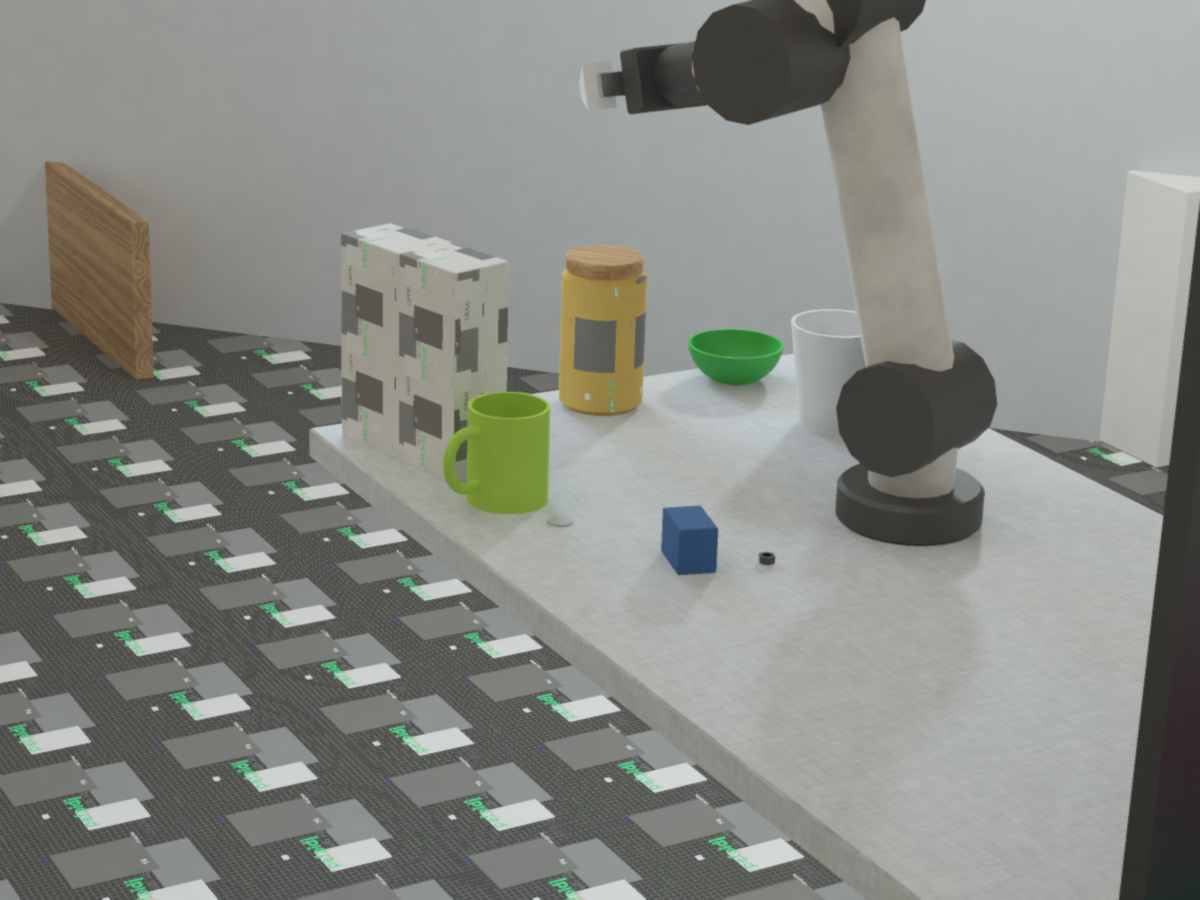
How far away does the coin at (560,521) sit from the point where this was shot in meters?
2.17 meters.
Please report the distance between the lens and the bowl at (735,354). I need it in meters.
2.57 meters.
How far away does the block at (689,540) sit from the point where this was shot in meters?
2.06 meters.
Range to the spot at (631,326) in meters?
2.40 meters.
